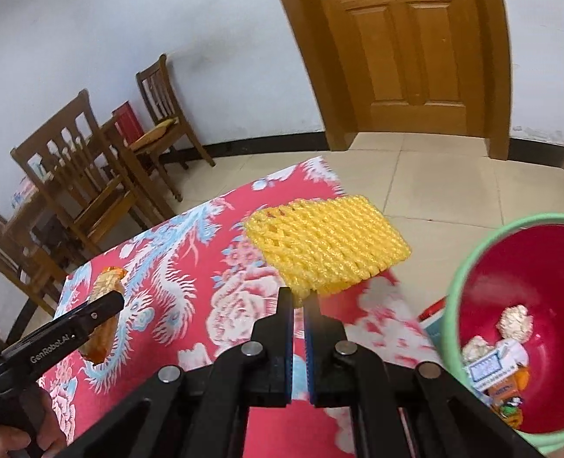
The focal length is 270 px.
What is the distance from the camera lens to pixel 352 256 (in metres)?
0.138

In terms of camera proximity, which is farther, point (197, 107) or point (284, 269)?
point (197, 107)

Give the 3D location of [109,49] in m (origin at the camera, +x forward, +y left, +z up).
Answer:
(1.531, 1.492, 1.503)

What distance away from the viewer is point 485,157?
1004mm

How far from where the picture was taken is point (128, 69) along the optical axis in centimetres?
163.3

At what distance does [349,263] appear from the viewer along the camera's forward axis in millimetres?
135

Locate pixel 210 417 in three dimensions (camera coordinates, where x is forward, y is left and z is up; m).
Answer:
(0.049, 0.017, -0.044)

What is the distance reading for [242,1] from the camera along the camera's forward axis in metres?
0.989

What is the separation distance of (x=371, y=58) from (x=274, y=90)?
22.28 inches

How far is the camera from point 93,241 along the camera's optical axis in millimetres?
989

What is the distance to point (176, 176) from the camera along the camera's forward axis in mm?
2062

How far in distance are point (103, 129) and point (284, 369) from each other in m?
1.376

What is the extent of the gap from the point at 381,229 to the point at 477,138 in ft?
4.868

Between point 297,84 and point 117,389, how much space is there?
4.727 ft

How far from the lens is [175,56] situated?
1.416 metres

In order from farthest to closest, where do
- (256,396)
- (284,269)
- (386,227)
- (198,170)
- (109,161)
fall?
(198,170)
(109,161)
(386,227)
(284,269)
(256,396)

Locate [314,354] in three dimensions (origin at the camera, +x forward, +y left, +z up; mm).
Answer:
(76, -10, -39)

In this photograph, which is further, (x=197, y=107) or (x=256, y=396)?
(x=197, y=107)

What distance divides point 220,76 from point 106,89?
147.8 cm

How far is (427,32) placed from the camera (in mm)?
882

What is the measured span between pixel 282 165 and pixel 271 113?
1.066 feet

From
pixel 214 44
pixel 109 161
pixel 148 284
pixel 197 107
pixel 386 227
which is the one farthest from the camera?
pixel 197 107

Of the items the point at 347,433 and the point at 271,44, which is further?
the point at 271,44
